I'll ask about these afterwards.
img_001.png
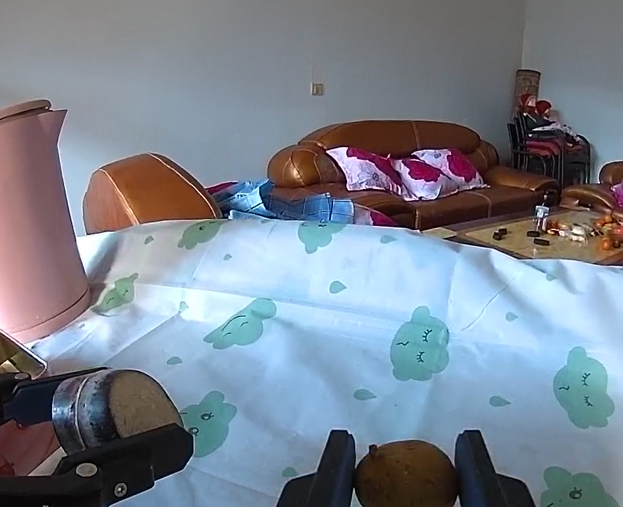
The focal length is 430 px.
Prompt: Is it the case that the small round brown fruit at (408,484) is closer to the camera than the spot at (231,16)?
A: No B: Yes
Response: B

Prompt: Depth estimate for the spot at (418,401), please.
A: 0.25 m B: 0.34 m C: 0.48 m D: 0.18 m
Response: A

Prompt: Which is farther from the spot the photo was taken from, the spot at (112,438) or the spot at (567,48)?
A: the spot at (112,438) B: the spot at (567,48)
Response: B

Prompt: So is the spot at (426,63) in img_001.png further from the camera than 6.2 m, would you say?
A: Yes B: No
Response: B

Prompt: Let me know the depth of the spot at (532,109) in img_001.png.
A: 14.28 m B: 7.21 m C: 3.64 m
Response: C

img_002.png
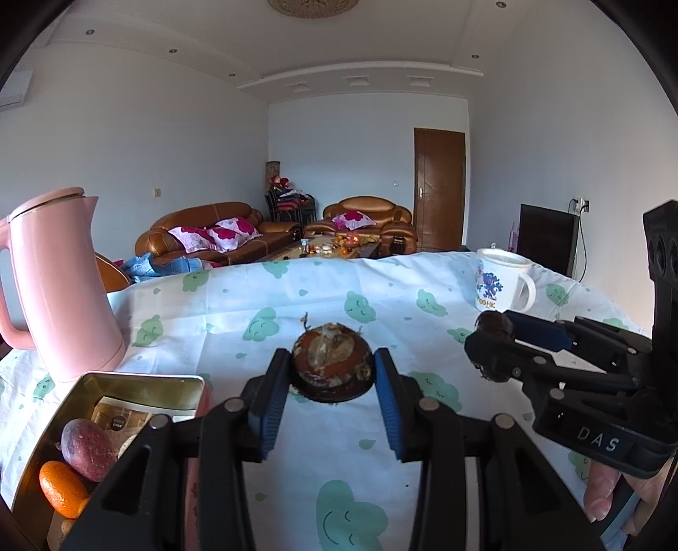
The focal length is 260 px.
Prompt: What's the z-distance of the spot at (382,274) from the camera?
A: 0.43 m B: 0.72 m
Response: A

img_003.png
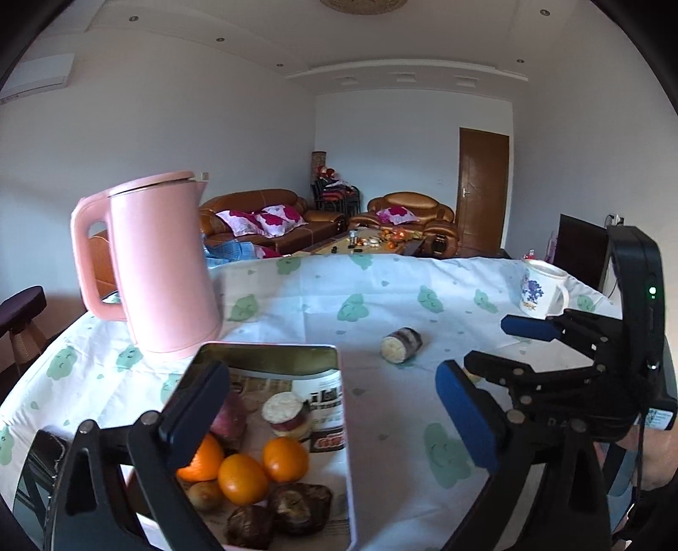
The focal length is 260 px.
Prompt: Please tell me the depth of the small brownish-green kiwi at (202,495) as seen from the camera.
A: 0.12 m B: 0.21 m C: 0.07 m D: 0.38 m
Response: A

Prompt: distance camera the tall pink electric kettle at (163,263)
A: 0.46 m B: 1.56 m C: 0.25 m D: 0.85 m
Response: C

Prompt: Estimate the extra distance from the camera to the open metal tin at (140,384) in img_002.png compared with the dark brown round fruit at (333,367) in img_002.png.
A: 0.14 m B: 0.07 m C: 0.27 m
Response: B

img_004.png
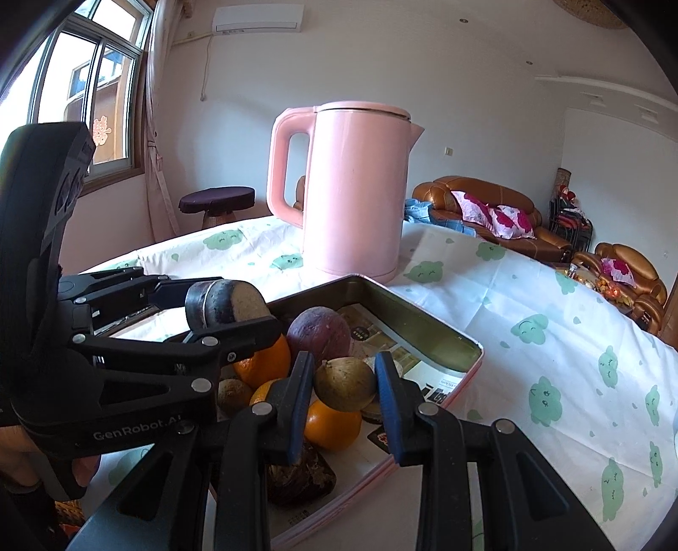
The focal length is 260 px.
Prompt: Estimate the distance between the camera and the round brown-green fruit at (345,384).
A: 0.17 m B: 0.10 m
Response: B

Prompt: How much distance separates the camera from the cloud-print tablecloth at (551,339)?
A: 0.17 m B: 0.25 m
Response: B

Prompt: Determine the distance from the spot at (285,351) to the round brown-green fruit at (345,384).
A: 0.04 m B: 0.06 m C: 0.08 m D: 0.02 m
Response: C

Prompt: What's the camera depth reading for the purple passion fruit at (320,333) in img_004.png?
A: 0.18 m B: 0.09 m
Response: A

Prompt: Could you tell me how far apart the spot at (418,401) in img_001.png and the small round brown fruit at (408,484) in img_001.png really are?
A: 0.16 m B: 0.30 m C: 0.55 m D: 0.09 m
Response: A

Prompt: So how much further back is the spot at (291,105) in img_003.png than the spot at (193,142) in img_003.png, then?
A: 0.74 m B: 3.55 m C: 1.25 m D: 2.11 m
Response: C

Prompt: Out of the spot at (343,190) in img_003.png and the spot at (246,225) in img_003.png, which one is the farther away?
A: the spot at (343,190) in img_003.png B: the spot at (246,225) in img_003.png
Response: A

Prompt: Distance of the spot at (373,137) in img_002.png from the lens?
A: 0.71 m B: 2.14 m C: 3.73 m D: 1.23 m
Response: C

